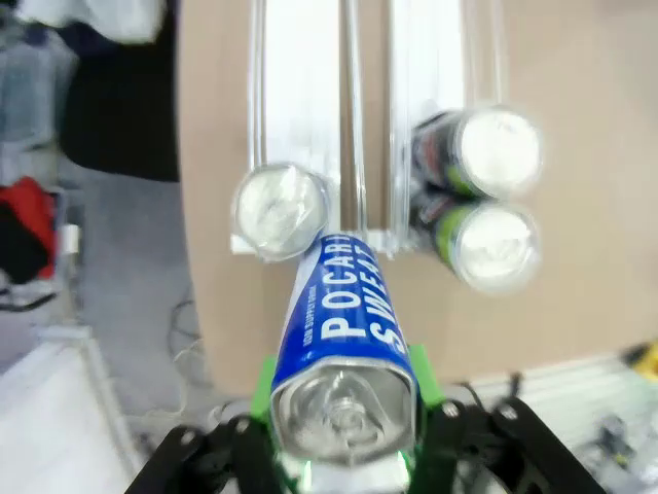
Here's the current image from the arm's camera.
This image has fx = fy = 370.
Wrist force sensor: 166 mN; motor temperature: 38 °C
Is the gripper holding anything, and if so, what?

Yes, it is holding a blue and white Pocari Sweat can.

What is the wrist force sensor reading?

The wrist force sensor reads 166 mN.

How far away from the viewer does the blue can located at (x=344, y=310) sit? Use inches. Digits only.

5

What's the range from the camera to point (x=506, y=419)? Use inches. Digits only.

4

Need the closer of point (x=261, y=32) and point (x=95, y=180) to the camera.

point (x=261, y=32)

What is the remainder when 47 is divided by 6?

The remainder is 5.

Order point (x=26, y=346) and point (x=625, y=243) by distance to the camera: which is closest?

point (x=625, y=243)

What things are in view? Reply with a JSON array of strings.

["blue and white drink can", "black and green gripper", "tan table", "two dark containers with green parts and pale round tops", "round clear or silvery container", "clear and white strips", "grey floor", "red and black item", "cables"]

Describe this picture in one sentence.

A robot gripper with green fingers holds a blue and white drink can above a tan table, where other round containers and some clear and white strips are lying, with a cluttered floor beyond.

